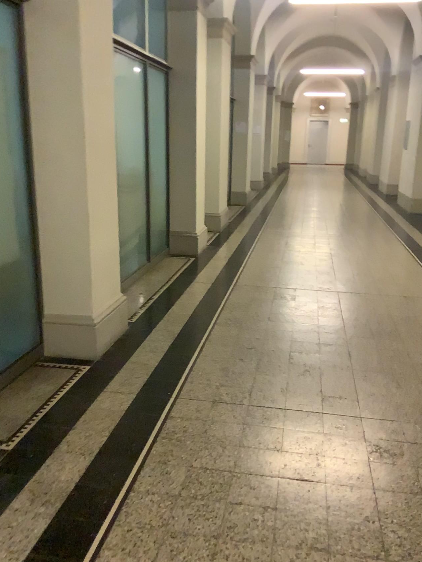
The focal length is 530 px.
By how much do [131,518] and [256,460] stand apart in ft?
2.11

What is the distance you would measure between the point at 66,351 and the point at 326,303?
2.33m

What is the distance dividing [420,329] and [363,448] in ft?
6.25

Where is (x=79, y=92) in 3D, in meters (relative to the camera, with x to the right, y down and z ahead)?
(-0.78, -1.12, 3.13)

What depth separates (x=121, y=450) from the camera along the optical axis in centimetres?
250

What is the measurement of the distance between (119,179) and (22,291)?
1.04 metres

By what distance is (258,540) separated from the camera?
1967 millimetres

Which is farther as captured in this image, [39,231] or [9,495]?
[39,231]

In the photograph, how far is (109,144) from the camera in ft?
11.4

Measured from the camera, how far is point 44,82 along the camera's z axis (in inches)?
123

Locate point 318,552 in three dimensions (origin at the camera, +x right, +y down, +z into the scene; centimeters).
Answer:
(39, 98, 192)

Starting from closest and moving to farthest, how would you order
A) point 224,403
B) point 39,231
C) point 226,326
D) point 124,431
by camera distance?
point 124,431 → point 224,403 → point 39,231 → point 226,326

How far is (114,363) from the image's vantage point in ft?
11.3

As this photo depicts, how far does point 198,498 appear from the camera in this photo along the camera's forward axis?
7.17 feet

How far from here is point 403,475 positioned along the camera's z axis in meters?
2.35

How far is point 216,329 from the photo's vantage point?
160 inches

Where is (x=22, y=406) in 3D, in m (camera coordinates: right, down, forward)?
(-1.00, 0.66, 2.82)

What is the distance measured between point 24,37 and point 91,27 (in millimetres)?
406

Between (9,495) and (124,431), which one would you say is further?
(124,431)

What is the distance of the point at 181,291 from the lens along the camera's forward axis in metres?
4.93

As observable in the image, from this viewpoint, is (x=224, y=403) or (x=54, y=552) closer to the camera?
(x=54, y=552)

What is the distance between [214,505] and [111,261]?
2.04 m

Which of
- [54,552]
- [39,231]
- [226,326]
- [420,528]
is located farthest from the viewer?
[226,326]
